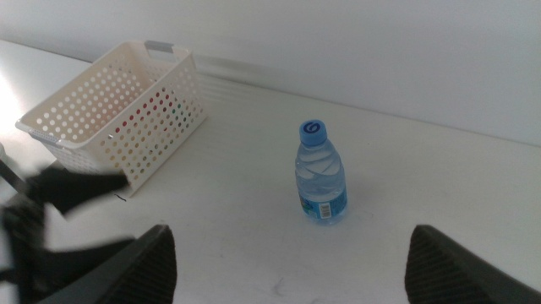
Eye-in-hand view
Query: Judging by depth only, is the spot at [71, 175] nearer to the viewer than the spot at [204, 103]? Write 1 for yes and 0 for no.
Result: 1
Query: So how far away from us is the spot at [59, 14] in this picture? Answer in centimeters.
Result: 104.8 cm.
Query: Depth of the spot at [271, 72] from the viewer? Answer in centimeters.
Result: 76.4 cm.
